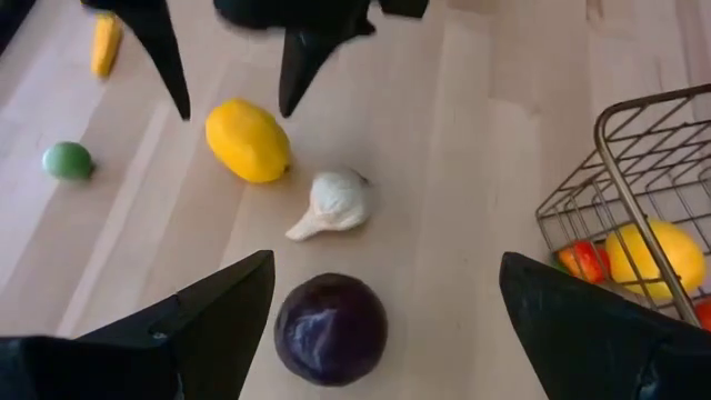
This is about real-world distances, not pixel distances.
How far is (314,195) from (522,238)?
0.163 m

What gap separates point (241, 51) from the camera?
32.5cm

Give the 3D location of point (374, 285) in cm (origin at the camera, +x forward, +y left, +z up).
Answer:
(26.1, -1.2, -5.9)

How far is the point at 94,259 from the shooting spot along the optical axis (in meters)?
0.258

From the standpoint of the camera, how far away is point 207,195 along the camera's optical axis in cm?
27.8

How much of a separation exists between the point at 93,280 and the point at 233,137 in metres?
0.144

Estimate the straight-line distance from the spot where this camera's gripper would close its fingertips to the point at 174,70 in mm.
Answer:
148

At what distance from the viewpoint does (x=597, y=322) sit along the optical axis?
70 mm

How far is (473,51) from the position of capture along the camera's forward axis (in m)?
0.336

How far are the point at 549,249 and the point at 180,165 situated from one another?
0.972 feet

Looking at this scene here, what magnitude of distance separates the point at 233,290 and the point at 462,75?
0.310 m

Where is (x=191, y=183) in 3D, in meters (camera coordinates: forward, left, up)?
(0.280, 0.131, 0.016)

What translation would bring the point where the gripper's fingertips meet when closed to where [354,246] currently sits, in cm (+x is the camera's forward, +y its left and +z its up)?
(16.0, 1.3, -1.3)

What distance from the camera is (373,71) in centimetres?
32.4

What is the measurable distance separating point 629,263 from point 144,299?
0.313m

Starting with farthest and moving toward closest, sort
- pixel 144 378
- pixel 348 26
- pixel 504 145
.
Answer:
pixel 504 145 → pixel 348 26 → pixel 144 378

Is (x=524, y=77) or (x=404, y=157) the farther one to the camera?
(x=524, y=77)

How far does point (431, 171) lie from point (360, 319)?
139mm

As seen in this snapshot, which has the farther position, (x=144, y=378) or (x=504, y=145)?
(x=504, y=145)

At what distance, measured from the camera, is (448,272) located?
266 millimetres

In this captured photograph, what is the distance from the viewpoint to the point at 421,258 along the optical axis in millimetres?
269

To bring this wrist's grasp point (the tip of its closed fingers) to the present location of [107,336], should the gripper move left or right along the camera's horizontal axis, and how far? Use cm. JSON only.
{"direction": "left", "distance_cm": 5.0}

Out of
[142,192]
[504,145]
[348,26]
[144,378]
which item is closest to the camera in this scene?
[144,378]

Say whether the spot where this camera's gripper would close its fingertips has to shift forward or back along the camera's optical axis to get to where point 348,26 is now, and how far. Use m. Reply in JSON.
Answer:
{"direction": "forward", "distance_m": 0.065}

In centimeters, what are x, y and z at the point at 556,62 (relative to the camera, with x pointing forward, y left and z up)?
(33.5, -18.5, 13.3)

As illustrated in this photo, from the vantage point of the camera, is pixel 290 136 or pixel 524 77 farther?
pixel 524 77

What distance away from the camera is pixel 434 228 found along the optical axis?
27.7 cm
